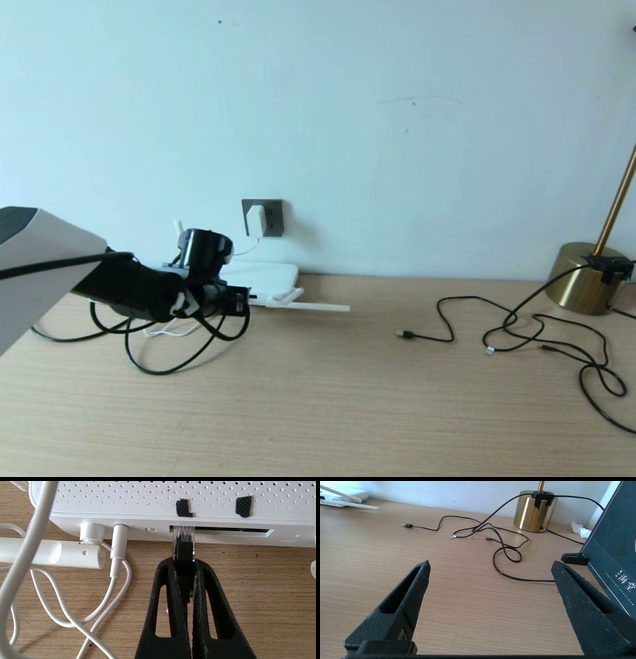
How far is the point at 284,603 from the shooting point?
145mm

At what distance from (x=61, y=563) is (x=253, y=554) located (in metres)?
0.118

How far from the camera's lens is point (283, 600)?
5.72 inches

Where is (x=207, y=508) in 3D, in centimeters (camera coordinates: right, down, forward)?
(2.5, -3.1, 12.0)

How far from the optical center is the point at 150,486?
0.408ft

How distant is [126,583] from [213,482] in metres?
0.080

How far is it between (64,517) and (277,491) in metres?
0.111

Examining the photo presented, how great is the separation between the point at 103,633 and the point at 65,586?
4.1 centimetres

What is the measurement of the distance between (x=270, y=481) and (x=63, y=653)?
159 millimetres

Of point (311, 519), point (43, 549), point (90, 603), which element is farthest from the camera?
point (90, 603)

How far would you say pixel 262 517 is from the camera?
0.386 feet

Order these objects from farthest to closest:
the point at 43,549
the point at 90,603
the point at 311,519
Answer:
the point at 90,603, the point at 43,549, the point at 311,519

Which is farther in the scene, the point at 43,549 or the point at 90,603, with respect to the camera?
the point at 90,603

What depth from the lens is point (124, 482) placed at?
0.414 feet

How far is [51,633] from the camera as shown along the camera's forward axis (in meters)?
0.157

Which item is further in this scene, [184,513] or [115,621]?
[115,621]

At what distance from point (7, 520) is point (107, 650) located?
0.394 ft

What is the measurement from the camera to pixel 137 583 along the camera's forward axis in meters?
0.156

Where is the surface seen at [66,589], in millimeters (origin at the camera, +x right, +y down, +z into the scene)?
(-62, 13, 160)

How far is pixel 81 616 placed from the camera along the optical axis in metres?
0.157

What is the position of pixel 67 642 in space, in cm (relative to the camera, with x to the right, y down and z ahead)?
(-5.9, 4.7, 15.5)

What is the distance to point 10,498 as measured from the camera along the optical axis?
0.177 metres

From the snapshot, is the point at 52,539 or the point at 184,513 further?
the point at 52,539
